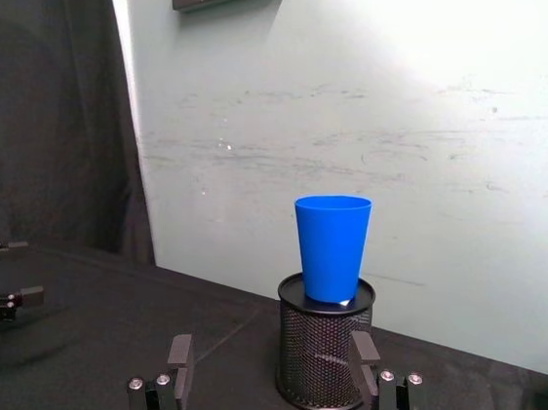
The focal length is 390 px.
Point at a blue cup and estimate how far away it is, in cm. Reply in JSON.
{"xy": [333, 221], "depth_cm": 29.6}
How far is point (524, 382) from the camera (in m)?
0.362
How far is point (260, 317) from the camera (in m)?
0.491
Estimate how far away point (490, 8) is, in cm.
53.2
